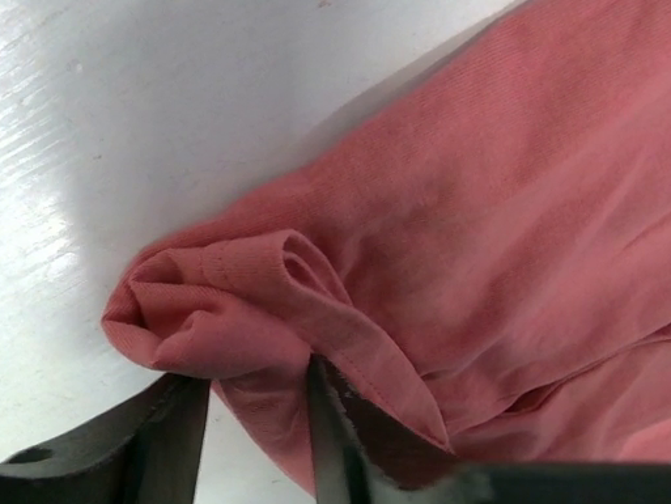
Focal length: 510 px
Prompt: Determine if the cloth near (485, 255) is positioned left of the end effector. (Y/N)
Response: N

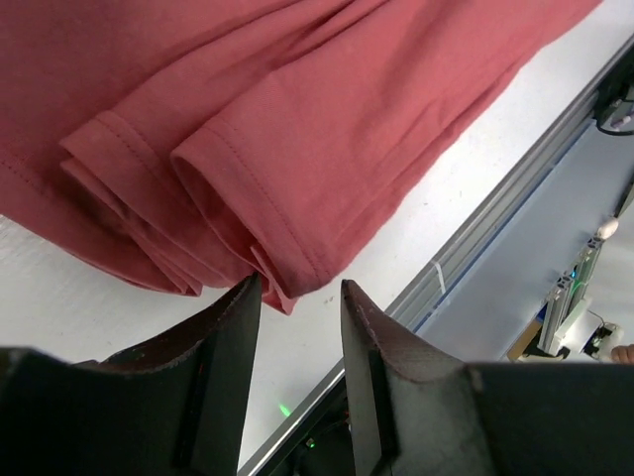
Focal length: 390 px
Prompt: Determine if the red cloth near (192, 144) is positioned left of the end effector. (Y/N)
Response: Y

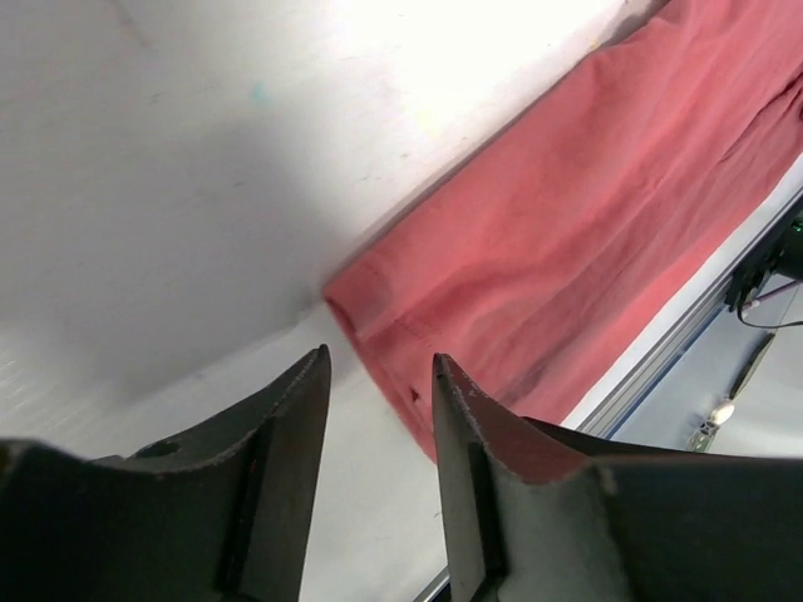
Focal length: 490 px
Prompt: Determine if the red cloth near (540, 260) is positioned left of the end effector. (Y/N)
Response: N

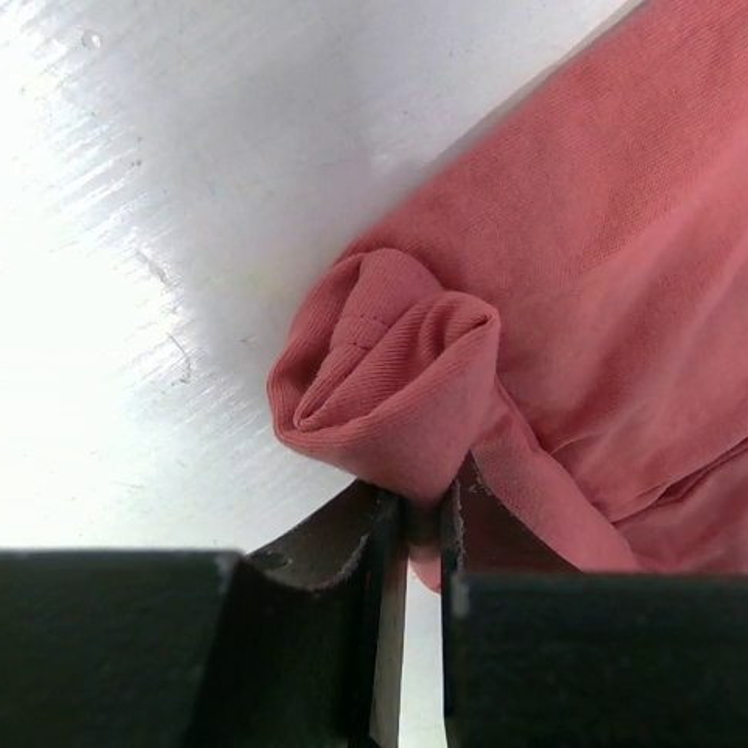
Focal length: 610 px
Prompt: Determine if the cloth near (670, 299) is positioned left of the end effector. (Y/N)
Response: N

